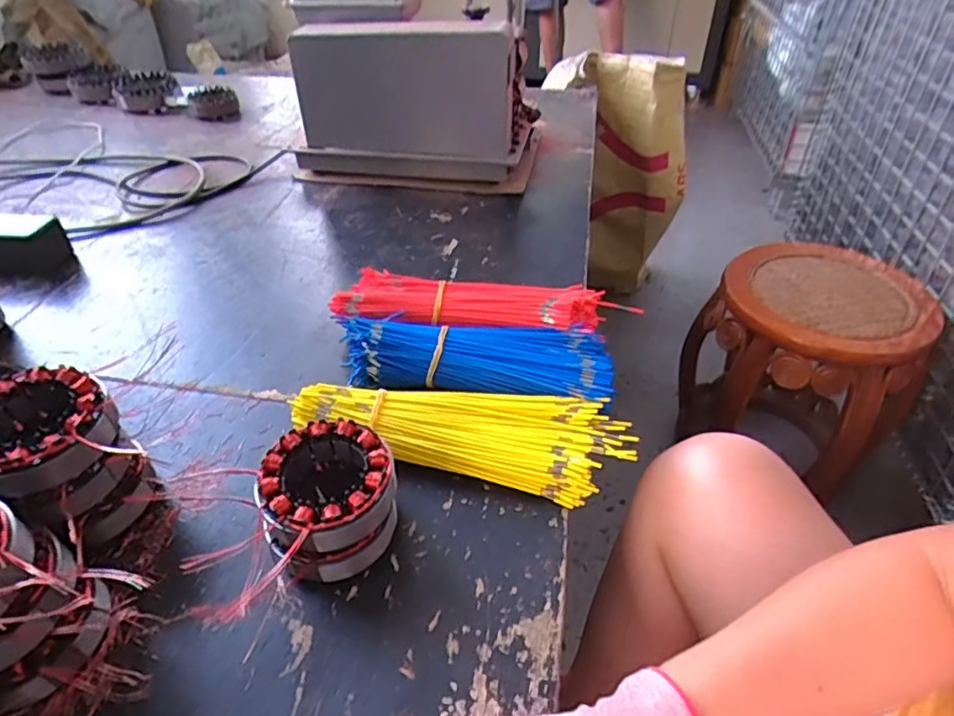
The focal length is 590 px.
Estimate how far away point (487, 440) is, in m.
0.466
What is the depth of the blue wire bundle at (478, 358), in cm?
54.6
